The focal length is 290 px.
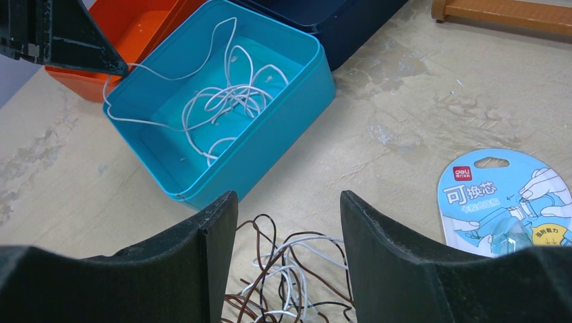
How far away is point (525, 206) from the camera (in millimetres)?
198

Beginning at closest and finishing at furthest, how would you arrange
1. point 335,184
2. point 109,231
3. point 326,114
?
point 335,184, point 326,114, point 109,231

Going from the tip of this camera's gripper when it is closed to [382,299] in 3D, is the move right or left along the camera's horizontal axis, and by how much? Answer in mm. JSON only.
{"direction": "right", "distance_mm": 27}

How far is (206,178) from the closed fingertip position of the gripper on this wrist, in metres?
0.10

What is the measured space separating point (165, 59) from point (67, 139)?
0.20 metres

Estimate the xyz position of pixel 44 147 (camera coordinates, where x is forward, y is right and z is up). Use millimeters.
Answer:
(419, -357, 27)

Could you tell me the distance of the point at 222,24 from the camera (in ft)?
1.17

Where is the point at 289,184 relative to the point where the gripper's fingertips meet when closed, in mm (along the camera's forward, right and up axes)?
(116, 0, -1)

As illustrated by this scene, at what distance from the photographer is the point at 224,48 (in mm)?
377

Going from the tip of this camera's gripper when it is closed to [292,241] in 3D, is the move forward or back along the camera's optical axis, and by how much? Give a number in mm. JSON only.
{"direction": "forward", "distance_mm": 87}

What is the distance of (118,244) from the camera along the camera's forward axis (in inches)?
11.78

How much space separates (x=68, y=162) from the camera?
0.39m

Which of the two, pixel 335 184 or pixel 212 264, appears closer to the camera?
pixel 212 264

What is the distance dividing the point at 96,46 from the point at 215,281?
0.28 meters

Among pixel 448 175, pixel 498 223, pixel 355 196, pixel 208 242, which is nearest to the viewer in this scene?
pixel 208 242

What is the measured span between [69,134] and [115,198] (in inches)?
6.50

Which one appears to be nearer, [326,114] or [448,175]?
[448,175]

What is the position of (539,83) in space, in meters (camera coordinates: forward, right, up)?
(0.233, 0.200, 0.067)

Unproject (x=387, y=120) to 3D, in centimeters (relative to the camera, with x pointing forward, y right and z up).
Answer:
(26.2, 8.6, 4.1)

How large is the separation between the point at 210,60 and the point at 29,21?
18.2 cm

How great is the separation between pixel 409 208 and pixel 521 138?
0.10 meters

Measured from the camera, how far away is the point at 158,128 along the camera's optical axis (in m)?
0.35

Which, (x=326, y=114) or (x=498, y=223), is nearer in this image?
(x=498, y=223)

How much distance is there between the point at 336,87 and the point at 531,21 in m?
0.17

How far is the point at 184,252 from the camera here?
0.07m

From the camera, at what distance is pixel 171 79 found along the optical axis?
0.36 meters

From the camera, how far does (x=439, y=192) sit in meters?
0.22
